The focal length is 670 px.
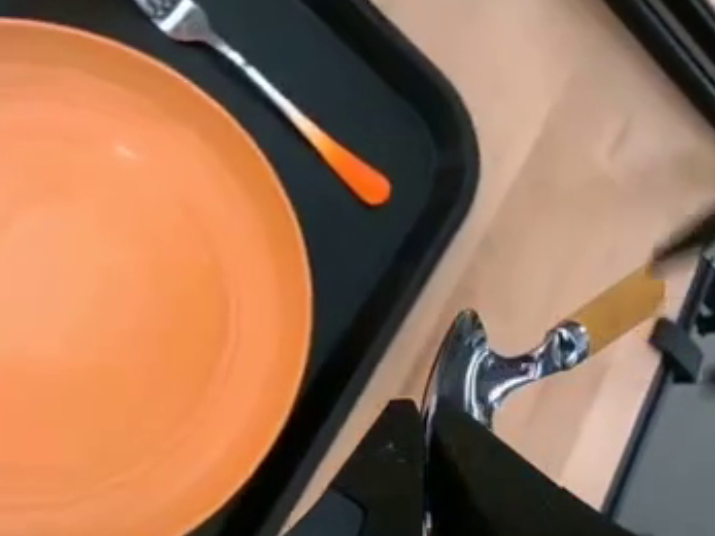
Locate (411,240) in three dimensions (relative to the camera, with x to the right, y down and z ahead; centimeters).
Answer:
(3.3, -1.7, 41.4)

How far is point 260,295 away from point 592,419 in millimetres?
265

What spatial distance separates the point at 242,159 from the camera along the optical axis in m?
0.346

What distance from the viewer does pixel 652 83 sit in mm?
550

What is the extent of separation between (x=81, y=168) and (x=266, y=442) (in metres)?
0.163

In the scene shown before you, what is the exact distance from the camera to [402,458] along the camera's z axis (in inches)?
3.03

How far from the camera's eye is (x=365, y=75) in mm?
424

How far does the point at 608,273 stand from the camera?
49.7 centimetres

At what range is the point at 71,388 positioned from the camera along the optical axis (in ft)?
1.030

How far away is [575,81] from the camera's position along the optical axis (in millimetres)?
509

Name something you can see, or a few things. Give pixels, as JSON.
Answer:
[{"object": "spoon", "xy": [491, 363]}]

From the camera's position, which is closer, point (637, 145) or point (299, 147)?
point (299, 147)

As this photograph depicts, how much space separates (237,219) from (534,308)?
22.0 cm

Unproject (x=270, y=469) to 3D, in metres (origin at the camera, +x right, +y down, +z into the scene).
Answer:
(-0.046, 0.107, 0.350)

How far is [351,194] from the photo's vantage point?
15.96 inches

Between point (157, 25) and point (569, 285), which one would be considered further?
point (569, 285)

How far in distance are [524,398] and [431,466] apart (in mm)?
380

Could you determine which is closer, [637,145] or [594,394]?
[594,394]
